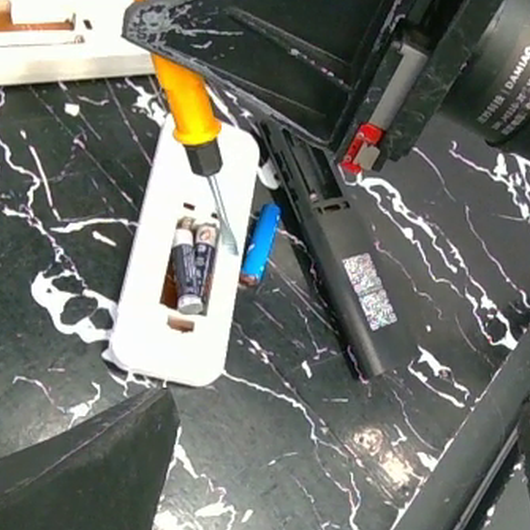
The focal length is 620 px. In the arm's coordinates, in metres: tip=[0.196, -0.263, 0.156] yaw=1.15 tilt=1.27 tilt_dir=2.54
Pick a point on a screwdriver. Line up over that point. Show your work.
Screwdriver: pixel (198, 128)
Where the gripper would land: (171, 466)
Gap right in the picture ≈ -0.025 m, after correcting for the viewing angle (in raw pixels, the point is right of the landing spot)
Gap up in the picture ≈ 0.117 m
Picture right, in the arm's axes = (cos(yaw), sin(yaw)) = (cos(1.15), sin(1.15)) = (0.408, 0.913)
Picture up, in the arm's axes = (-sin(yaw), cos(yaw)) = (-0.913, 0.408)
Move = gap right · picture right + gap up · picture up = -0.025 · (0.408, 0.913) + 0.117 · (-0.913, 0.408) = (-0.117, 0.025) m
Goal = tip + move = (0.196, -0.263) + (-0.117, 0.025) = (0.079, -0.238) m
Distance to move = √((-0.117)² + 0.025²) = 0.120 m
Lined up to begin with (within 0.02 m)? 0.120 ≥ 0.02, so no
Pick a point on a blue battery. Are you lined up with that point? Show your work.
Blue battery: pixel (255, 263)
Where the gripper would land: (171, 466)
Gap right in the picture ≈ 0.027 m
Gap up in the picture ≈ 0.100 m
Picture right, in the arm's axes = (cos(yaw), sin(yaw)) = (cos(1.15), sin(1.15)) = (0.408, 0.913)
Picture up, in the arm's axes = (-sin(yaw), cos(yaw)) = (-0.913, 0.408)
Move = gap right · picture right + gap up · picture up = 0.027 · (0.408, 0.913) + 0.100 · (-0.913, 0.408) = (-0.080, 0.065) m
Goal = tip + move = (0.196, -0.263) + (-0.080, 0.065) = (0.116, -0.198) m
Distance to move = √((-0.080)² + 0.065²) = 0.103 m
Lined up (within 0.02 m)? 0.103 ≥ 0.02, so no
